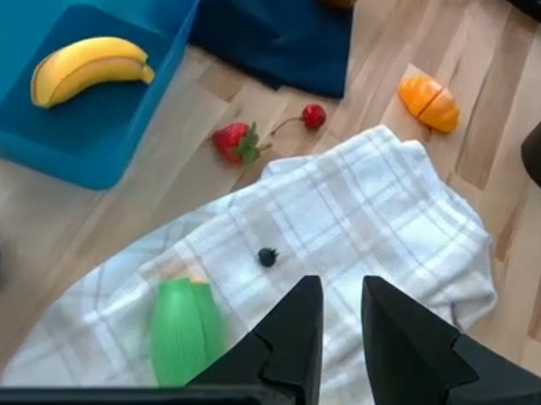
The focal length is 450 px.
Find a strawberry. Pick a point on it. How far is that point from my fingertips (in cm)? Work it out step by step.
Where the fingertips would meet: pixel (349, 299), depth ~ 11.0 cm
Strawberry: pixel (237, 139), depth ~ 37.3 cm
Forward = object depth - fingertip depth = 37.3 - 11.0 = 26.3 cm
Right of the fingertips ~ -6.9 cm
Down from the fingertips ~ -8.7 cm
Total distance = sqrt(forward**2 + right**2 + down**2) = sqrt(26.3**2 + (-6.9)**2 + (-8.7)**2) = 28.5 cm
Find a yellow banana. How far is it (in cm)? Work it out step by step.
Location: (99, 59)
Opposite edges: (31, 81), (147, 54)
Apparent size = sqrt((147 - 31)**2 + (81 - 54)**2) = 119 px
Real size ~ 8.9 cm
Depth = focal length * real size / apparent size = 450 * 8.9 / 119 = 33.7 cm
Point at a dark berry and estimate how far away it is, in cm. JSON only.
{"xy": [267, 254], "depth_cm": 34.0}
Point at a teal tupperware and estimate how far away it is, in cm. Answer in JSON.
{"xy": [50, 8], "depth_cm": 37.3}
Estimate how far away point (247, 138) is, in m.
0.377
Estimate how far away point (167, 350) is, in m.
0.272
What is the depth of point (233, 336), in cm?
31.6
